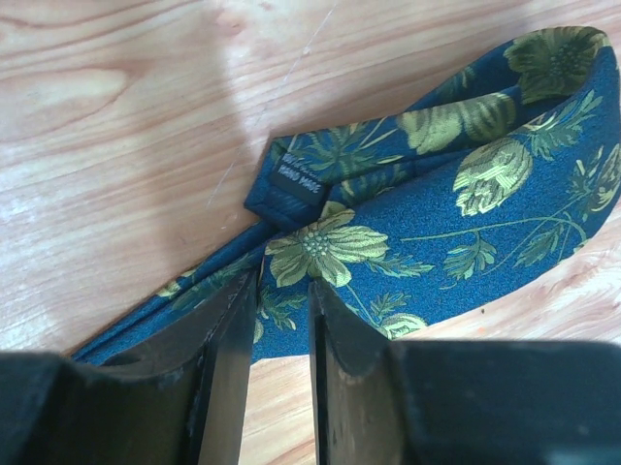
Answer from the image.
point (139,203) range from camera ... 5.1in
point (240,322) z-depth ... 4.6in
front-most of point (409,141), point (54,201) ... Point (54,201)
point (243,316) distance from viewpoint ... 4.8in
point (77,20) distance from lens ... 4.0in
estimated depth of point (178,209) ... 5.3in
